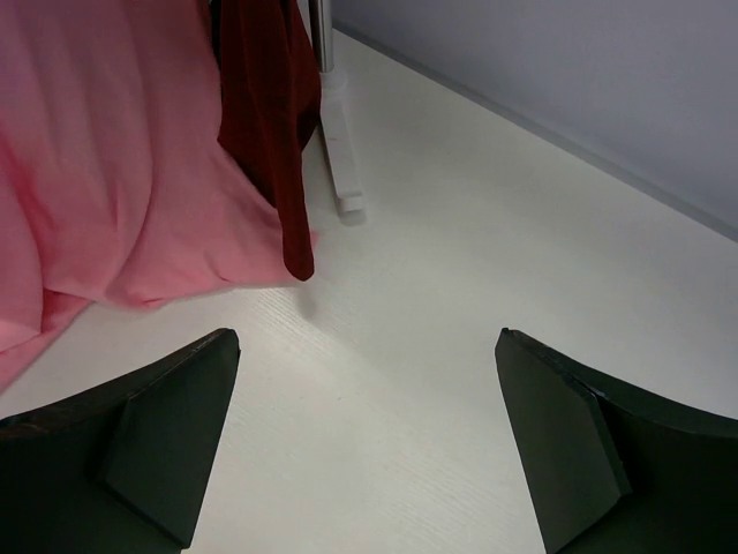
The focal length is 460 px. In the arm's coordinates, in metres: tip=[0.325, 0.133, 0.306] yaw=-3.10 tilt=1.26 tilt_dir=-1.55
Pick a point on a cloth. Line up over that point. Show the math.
Cloth: pixel (270, 77)
Where the gripper would land: (344, 425)
Gap right in the picture ≈ -0.053 m
Gap up in the picture ≈ 0.169 m
Picture right, in the arm's axes = (cos(yaw), sin(yaw)) = (cos(-3.10), sin(-3.10)) = (-0.999, -0.042)
Picture up, in the arm's axes = (-sin(yaw), cos(yaw)) = (0.042, -0.999)
Move = gap right × picture right + gap up × picture up = -0.053 × (-0.999, -0.042) + 0.169 × (0.042, -0.999) = (0.060, -0.167) m
Target = tip + move = (0.325, 0.133) + (0.060, -0.167) = (0.385, -0.034) m
Length of the move = √(0.060² + (-0.167)²) = 0.177 m
Lined up before moving (within 0.02 m)? 0.177 ≥ 0.02, so no
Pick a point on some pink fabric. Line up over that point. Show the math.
Pink fabric: pixel (127, 208)
Where the gripper would land: (344, 425)
Gap right in the picture ≈ -0.212 m
Gap up in the picture ≈ 0.187 m
Picture right, in the arm's axes = (cos(yaw), sin(yaw)) = (cos(-3.10), sin(-3.10)) = (-0.999, -0.042)
Picture up, in the arm's axes = (-sin(yaw), cos(yaw)) = (0.042, -0.999)
Move = gap right × picture right + gap up × picture up = -0.212 × (-0.999, -0.042) + 0.187 × (0.042, -0.999) = (0.220, -0.178) m
Target = tip + move = (0.325, 0.133) + (0.220, -0.178) = (0.545, -0.045) m
Length of the move = √(0.220² + (-0.178)²) = 0.283 m
Lined up before moving (within 0.02 m)? 0.283 ≥ 0.02, so no
